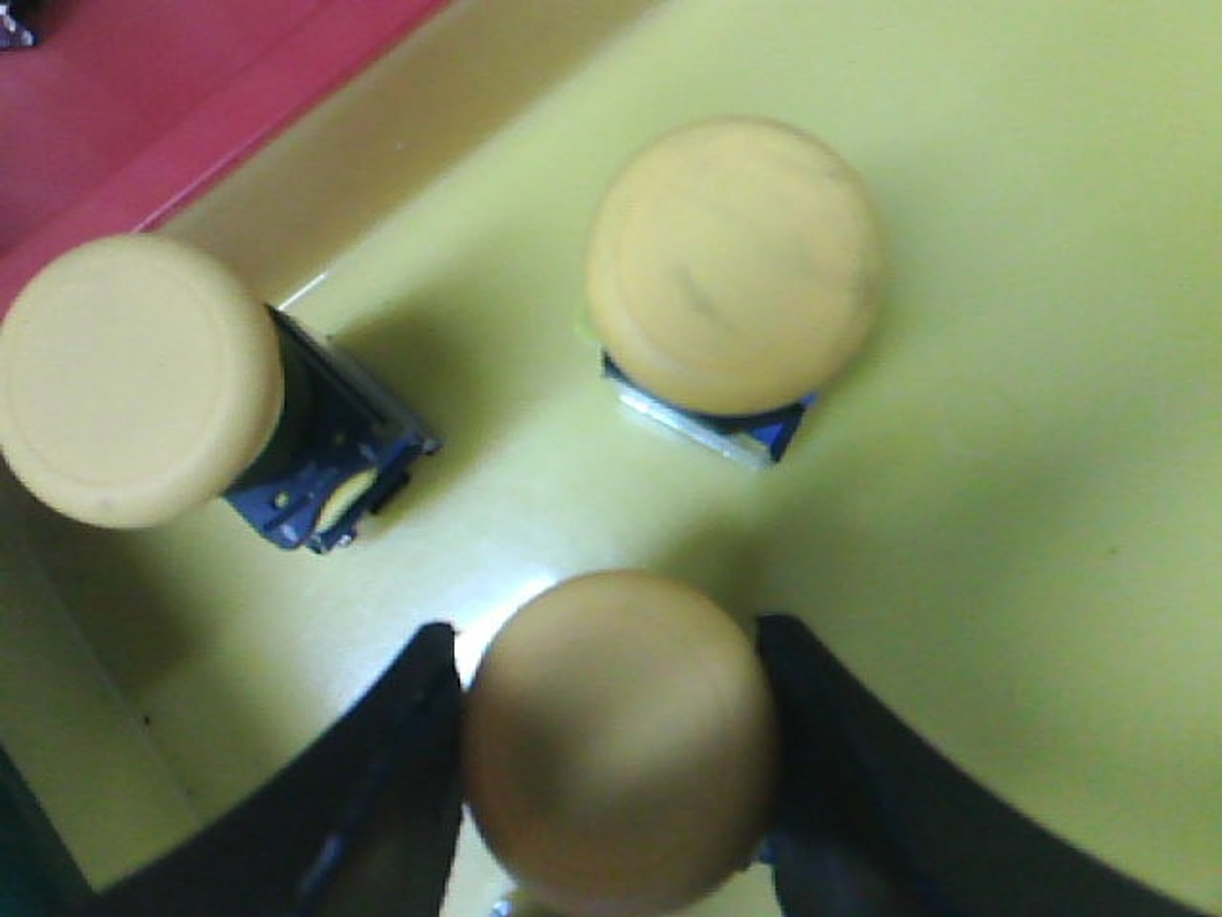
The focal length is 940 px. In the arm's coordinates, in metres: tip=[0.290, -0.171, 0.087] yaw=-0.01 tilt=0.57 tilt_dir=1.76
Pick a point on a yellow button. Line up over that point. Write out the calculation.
Yellow button: pixel (621, 742)
Going straight down, the gripper lands at: (629, 694)
Error right in the picture ~ 0.002 m
Error up in the picture ~ -0.003 m
Picture right, in the arm's axes = (cos(yaw), sin(yaw)) = (cos(-0.01), sin(-0.01)) = (1.000, -0.010)
Picture up, in the arm's axes = (-sin(yaw), cos(yaw)) = (0.010, 1.000)
Move = error right * picture right + error up * picture up = 0.002 * (1.000, -0.010) + (-0.003) * (0.010, 1.000) = (0.002, -0.003) m
Target = tip + move = (0.290, -0.171) + (0.002, -0.003) = (0.292, -0.174) m
Distance to move = sqrt(0.002**2 + (-0.003)**2) = 0.004 m
Lined up before moving (within 0.02 m)? 0.004 < 0.02, so yes
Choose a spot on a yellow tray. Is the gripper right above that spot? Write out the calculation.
Yellow tray: pixel (1012, 497)
Going straight down, the gripper lands at: (629, 694)
Error right in the picture ~ 0.067 m
Error up in the picture ~ 0.032 m
Picture right, in the arm's axes = (cos(yaw), sin(yaw)) = (cos(-0.01), sin(-0.01)) = (1.000, -0.010)
Picture up, in the arm's axes = (-sin(yaw), cos(yaw)) = (0.010, 1.000)
Move = error right * picture right + error up * picture up = 0.067 * (1.000, -0.010) + 0.032 * (0.010, 1.000) = (0.067, 0.031) m
Target = tip + move = (0.290, -0.171) + (0.067, 0.031) = (0.357, -0.140) m
Distance to move = sqrt(0.067**2 + 0.031**2) = 0.074 m
Lined up (within 0.02 m)? 0.074 >= 0.02, so no
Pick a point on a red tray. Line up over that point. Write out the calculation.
Red tray: pixel (174, 98)
Going straight down, the gripper lands at: (629, 694)
Error right in the picture ~ -0.106 m
Error up in the picture ~ 0.126 m
Picture right, in the arm's axes = (cos(yaw), sin(yaw)) = (cos(-0.01), sin(-0.01)) = (1.000, -0.010)
Picture up, in the arm's axes = (-sin(yaw), cos(yaw)) = (0.010, 1.000)
Move = error right * picture right + error up * picture up = -0.106 * (1.000, -0.010) + 0.126 * (0.010, 1.000) = (-0.105, 0.127) m
Target = tip + move = (0.290, -0.171) + (-0.105, 0.127) = (0.185, -0.044) m
Distance to move = sqrt((-0.105)**2 + 0.127**2) = 0.165 m
Lined up before moving (within 0.02 m)? 0.165 >= 0.02, so no
